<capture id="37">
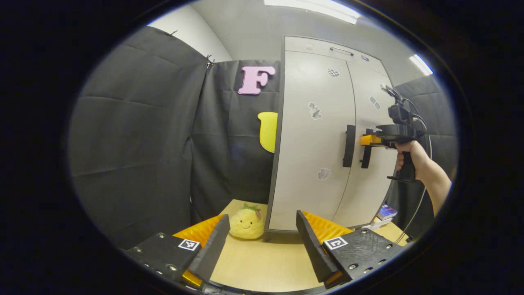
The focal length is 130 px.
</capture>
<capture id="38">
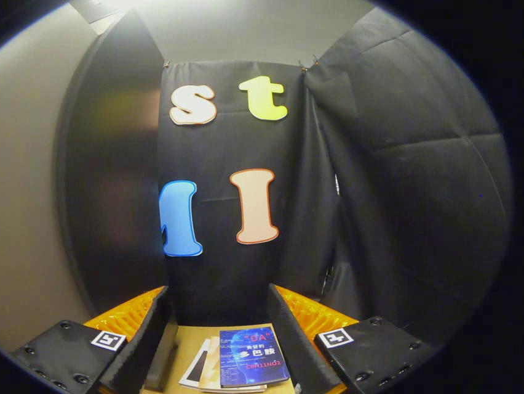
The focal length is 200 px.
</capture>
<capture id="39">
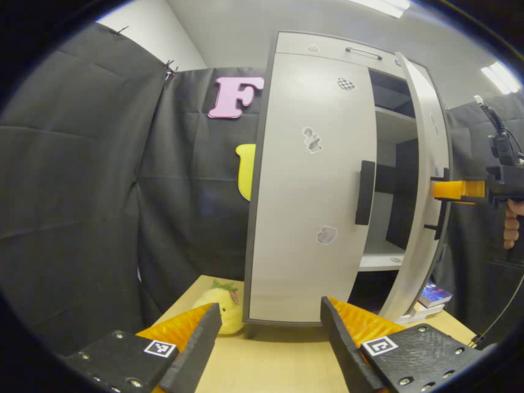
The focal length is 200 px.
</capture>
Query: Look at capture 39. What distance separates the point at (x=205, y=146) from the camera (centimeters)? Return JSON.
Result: {"result_cm": 80.2}
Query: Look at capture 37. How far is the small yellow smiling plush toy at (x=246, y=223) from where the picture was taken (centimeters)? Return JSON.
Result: {"result_cm": 50.8}
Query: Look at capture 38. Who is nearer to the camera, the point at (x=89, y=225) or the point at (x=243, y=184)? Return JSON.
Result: {"result": "point at (x=89, y=225)"}
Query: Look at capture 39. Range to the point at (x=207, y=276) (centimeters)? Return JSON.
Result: {"result_cm": 80.6}
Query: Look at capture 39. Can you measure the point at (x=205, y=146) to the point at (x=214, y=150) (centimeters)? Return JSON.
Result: {"result_cm": 5.1}
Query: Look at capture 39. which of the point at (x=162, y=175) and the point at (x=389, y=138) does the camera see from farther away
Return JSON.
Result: {"result": "point at (x=162, y=175)"}
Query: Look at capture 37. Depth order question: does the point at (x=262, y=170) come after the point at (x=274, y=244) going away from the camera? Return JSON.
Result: {"result": true}
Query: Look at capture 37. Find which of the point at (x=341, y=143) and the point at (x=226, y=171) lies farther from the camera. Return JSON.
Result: {"result": "point at (x=226, y=171)"}
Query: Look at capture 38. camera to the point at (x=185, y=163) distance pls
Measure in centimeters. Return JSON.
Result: {"result_cm": 62.6}
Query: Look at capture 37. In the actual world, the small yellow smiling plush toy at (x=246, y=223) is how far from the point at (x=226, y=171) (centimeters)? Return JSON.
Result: {"result_cm": 42.8}
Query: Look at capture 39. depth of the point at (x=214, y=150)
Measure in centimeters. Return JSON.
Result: {"result_cm": 80.1}
